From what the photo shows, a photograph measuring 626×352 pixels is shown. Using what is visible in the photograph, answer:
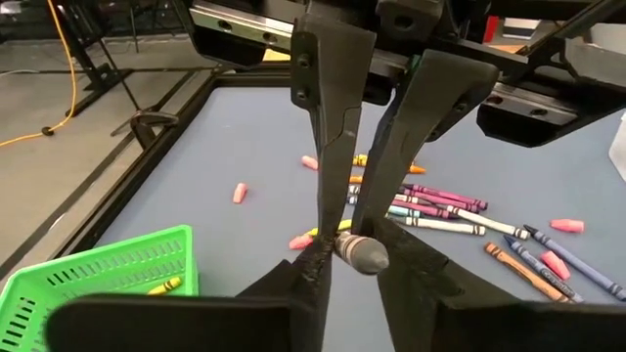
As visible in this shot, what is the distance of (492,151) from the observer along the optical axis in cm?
40.5

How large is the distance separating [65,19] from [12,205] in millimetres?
1142

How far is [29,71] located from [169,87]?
1751mm

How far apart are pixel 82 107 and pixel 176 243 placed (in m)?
2.840

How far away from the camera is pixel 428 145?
42.5cm

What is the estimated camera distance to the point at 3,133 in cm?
228.0

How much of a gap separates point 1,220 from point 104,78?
5.031 ft

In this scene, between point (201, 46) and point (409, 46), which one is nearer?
point (409, 46)

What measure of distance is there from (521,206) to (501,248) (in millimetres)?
66

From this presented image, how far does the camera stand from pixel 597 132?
41.2 centimetres

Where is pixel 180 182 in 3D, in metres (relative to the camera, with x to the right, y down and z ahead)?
(-0.180, 0.004, 0.420)

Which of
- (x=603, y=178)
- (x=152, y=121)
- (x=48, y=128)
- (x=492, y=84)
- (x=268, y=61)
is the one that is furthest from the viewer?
(x=48, y=128)

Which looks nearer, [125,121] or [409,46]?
[409,46]

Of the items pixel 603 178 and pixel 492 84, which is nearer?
pixel 492 84

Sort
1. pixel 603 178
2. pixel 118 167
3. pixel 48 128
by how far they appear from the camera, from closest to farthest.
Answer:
pixel 603 178
pixel 118 167
pixel 48 128

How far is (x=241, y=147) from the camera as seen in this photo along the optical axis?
18.24 inches

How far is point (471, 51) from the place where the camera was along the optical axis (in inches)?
4.75

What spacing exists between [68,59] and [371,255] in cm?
409.5

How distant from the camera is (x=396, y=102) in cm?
12.4

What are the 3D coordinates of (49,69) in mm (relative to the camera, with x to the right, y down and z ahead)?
(-2585, -1060, 3039)

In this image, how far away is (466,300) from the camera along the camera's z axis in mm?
56

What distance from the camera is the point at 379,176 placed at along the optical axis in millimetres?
116

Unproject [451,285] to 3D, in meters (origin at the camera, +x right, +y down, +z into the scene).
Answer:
(0.027, 0.021, 0.063)
